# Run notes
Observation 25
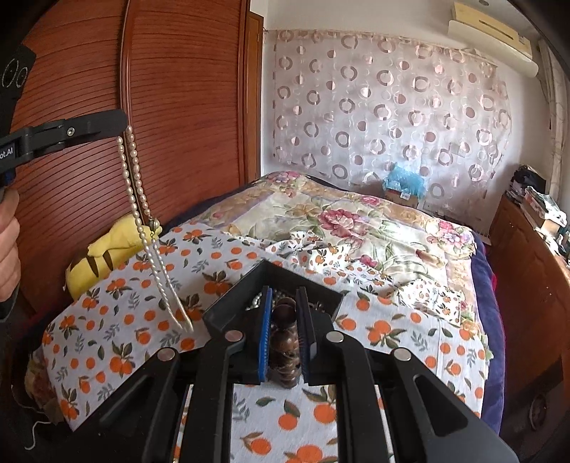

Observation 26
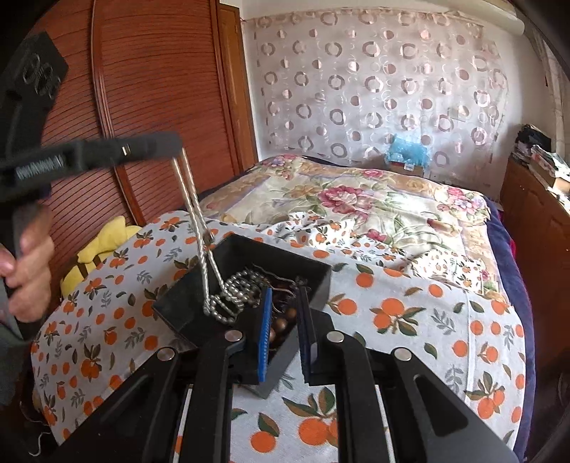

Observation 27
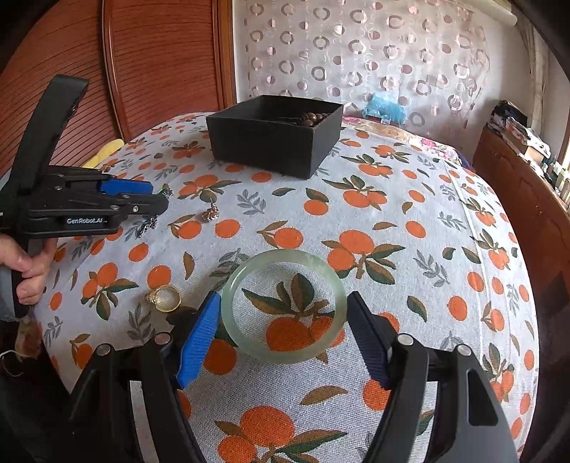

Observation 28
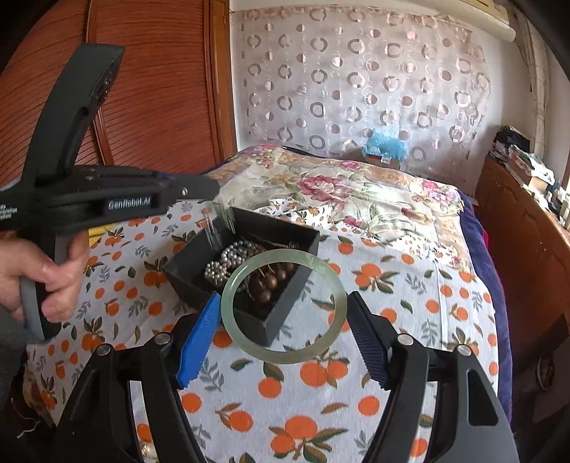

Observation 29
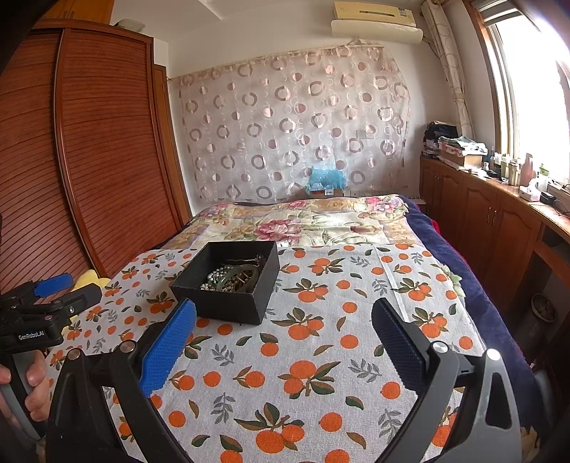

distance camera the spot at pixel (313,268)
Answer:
14in.
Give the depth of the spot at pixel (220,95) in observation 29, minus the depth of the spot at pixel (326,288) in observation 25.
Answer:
58in.
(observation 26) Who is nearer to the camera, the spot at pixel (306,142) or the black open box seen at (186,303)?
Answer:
The black open box seen at (186,303).
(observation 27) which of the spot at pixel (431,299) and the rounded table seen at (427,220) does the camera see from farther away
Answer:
The rounded table seen at (427,220).
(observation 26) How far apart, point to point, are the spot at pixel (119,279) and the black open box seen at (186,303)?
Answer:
7in.
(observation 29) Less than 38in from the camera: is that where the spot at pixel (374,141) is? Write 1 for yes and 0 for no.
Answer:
0
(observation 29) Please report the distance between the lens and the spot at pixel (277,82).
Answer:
65in.
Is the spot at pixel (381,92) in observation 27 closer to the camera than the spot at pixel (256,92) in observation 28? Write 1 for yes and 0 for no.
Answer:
1
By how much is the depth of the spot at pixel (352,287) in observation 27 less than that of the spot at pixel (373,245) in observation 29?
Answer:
10in.
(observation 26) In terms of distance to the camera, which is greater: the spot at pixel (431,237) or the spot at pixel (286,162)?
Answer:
The spot at pixel (286,162).
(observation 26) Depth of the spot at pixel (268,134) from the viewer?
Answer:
81in.
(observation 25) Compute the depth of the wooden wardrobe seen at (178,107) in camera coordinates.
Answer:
30in.
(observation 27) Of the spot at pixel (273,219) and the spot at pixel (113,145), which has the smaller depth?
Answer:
The spot at pixel (273,219).
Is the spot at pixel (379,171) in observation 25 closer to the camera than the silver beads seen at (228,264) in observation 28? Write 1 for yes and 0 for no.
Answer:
0
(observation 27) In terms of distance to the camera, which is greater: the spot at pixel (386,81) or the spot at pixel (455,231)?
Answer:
The spot at pixel (386,81).
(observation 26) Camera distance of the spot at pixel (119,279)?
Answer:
11in.
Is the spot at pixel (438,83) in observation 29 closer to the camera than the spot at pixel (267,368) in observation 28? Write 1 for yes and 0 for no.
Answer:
0
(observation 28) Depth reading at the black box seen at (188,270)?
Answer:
9in.
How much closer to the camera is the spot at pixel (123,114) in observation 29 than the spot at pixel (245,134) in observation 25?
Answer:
17in.
